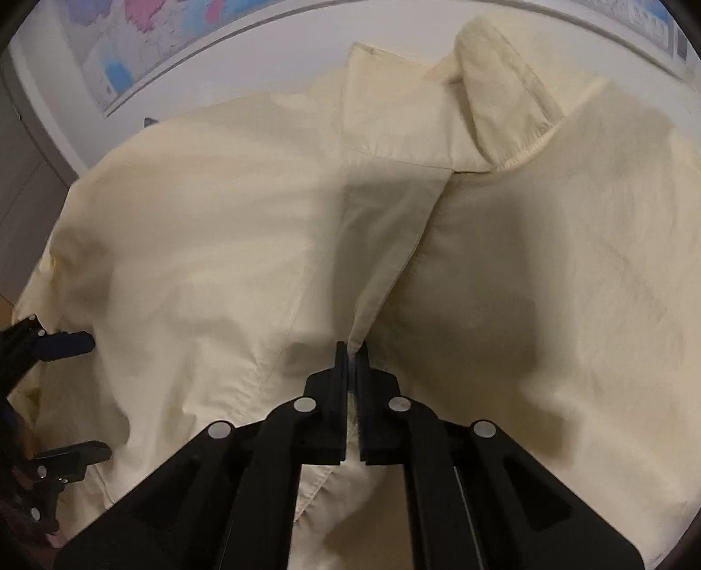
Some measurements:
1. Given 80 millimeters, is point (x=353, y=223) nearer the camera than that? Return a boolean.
False
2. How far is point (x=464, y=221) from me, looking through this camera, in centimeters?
About 13.8 centimeters
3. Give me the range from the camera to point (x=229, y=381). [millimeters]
About 128 millimeters
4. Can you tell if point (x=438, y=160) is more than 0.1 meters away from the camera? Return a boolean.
True
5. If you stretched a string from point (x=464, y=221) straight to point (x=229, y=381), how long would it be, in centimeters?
About 14.9 centimeters
